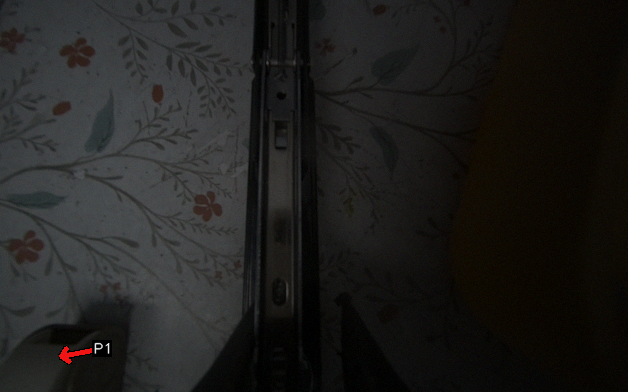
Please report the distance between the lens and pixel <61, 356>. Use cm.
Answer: About 8.0 cm.
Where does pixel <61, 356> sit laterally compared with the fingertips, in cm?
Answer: Probably 8.6 cm left.
